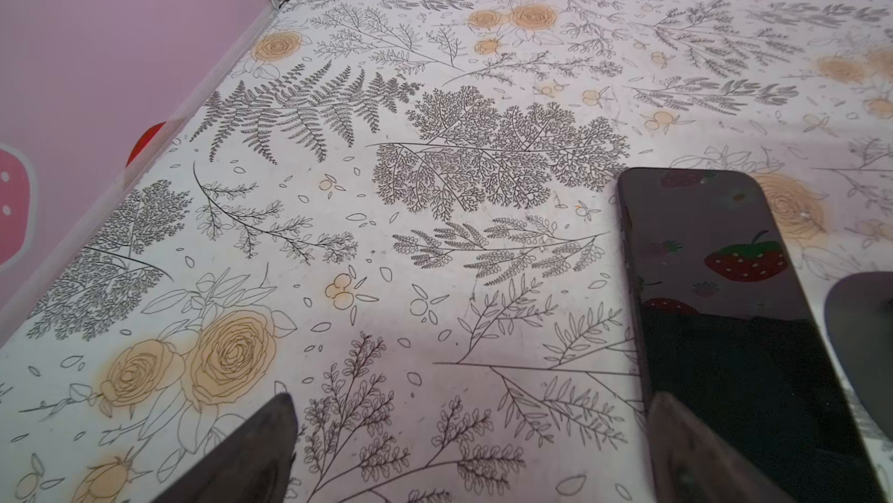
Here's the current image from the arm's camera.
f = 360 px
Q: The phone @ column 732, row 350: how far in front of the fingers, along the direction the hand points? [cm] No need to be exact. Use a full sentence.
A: The along-axis distance from the fingertips to the phone @ column 732, row 350 works out to 4 cm.
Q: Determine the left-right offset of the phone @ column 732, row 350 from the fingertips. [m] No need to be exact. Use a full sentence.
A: I need to move sideways to line up with the phone @ column 732, row 350, and the move is 0.10 m to the right.
